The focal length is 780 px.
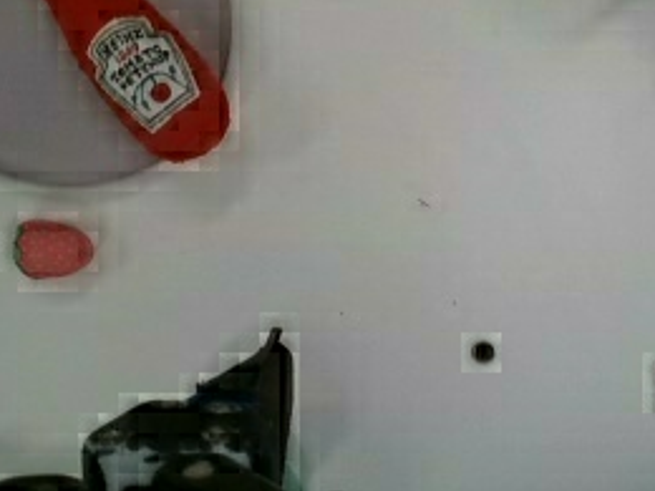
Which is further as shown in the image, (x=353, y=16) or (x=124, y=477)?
(x=353, y=16)

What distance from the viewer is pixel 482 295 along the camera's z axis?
58.1 cm

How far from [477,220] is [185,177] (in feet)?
0.72

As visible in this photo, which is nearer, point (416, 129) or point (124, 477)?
point (124, 477)

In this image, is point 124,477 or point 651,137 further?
point 651,137

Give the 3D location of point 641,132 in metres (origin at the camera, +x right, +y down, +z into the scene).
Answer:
(0.237, -0.086, 0.589)

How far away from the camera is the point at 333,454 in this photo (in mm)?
575

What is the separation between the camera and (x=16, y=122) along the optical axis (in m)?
0.53

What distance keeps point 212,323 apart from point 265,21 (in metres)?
0.22

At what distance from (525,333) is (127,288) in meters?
0.30

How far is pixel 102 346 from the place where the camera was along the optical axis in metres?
0.57

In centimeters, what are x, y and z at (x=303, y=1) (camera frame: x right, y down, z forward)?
(-1.7, -17.6, 55.4)

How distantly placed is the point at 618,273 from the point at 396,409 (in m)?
0.20

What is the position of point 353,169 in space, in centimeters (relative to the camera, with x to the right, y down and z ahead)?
(2.0, -5.7, 58.0)

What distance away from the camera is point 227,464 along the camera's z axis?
0.10 metres

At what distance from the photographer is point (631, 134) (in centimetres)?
58.9

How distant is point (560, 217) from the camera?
1.919 ft

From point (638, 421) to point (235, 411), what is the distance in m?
0.53

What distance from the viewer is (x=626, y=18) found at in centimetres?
58.7

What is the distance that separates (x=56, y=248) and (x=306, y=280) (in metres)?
0.18

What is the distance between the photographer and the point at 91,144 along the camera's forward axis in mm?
534
